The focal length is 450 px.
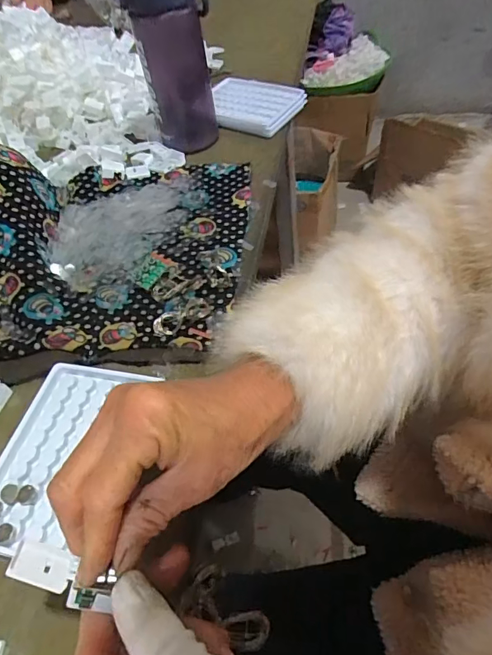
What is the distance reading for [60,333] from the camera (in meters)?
0.374

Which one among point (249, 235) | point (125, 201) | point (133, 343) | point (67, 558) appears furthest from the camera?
point (125, 201)

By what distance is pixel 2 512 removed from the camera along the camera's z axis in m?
0.287

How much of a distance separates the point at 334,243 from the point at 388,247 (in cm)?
4.1

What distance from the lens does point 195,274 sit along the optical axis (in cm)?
41.0

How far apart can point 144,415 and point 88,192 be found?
381mm

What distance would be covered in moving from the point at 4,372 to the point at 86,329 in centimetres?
7.2

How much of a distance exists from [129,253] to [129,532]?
28.6 cm

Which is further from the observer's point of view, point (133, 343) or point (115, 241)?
point (115, 241)

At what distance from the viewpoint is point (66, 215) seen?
1.533ft

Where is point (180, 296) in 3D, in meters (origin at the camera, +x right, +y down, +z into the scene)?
(-0.057, -0.028, 0.392)

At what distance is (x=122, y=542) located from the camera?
215 mm

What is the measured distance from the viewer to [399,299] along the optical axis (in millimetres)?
274

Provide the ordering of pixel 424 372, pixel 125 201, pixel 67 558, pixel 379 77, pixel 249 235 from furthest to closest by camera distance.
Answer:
pixel 379 77 → pixel 125 201 → pixel 249 235 → pixel 424 372 → pixel 67 558

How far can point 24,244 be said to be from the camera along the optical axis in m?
0.415

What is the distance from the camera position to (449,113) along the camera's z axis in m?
1.691

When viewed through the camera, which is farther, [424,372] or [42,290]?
[42,290]

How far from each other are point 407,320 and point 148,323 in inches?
8.38

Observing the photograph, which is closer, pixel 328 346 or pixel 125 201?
pixel 328 346

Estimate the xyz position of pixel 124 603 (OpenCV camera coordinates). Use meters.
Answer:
(-0.054, 0.122, 0.203)

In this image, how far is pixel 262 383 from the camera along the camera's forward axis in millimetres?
242

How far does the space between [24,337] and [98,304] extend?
66 millimetres

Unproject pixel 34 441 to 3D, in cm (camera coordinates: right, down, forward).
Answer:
(-15.0, 8.1, 32.0)
